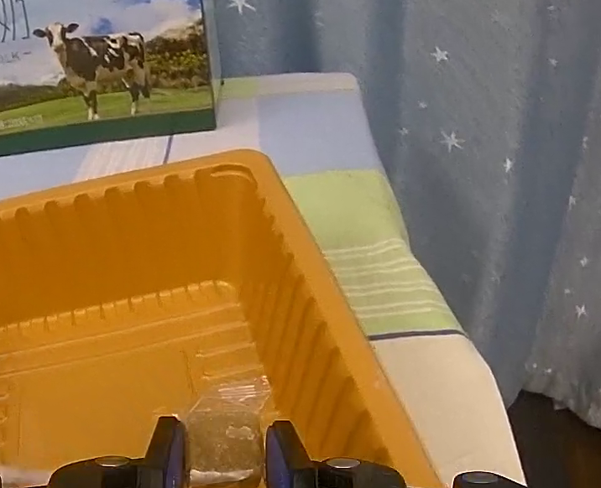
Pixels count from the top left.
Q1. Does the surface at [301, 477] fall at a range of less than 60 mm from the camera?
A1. no

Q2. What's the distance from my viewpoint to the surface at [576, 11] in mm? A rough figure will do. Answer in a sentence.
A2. The picture puts the surface at [576, 11] at a depth of 731 mm.

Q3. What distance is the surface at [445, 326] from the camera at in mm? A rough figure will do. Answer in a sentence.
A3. The camera is separated from the surface at [445, 326] by 327 mm.

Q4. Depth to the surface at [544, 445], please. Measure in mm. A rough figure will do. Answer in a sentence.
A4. From the lens, the surface at [544, 445] is about 1129 mm away.

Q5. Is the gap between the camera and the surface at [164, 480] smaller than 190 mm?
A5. yes

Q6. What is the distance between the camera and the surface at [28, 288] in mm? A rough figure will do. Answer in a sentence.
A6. From where the picture was taken, the surface at [28, 288] is about 325 mm away.

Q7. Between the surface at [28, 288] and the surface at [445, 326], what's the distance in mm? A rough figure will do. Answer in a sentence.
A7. The direct distance between the surface at [28, 288] and the surface at [445, 326] works out to 228 mm.

